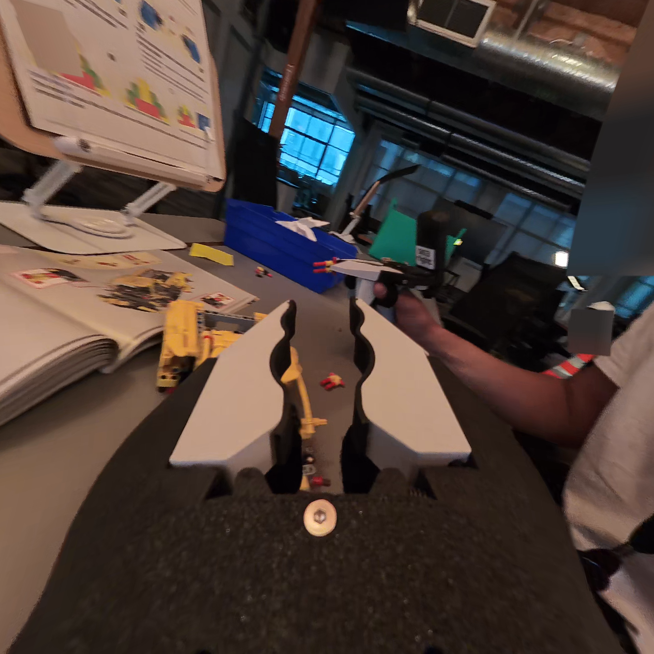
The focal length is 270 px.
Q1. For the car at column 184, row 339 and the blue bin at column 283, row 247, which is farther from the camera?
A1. the blue bin

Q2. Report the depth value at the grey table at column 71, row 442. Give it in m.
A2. 0.174 m

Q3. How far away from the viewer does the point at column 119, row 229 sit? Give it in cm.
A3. 45.5 cm

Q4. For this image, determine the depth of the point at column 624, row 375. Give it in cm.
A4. 33.5 cm

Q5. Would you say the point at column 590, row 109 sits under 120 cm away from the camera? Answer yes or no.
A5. no

